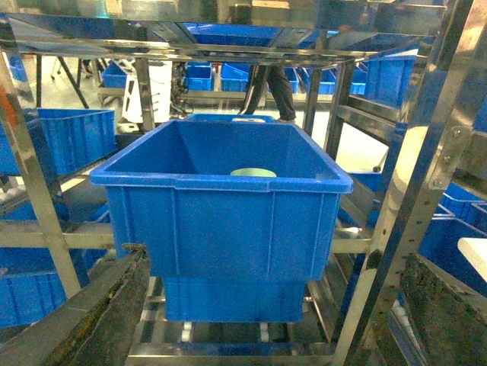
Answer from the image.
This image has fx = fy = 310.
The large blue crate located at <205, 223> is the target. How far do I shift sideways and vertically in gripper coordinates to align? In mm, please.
left: 71, down: 182
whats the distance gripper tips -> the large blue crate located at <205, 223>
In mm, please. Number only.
329
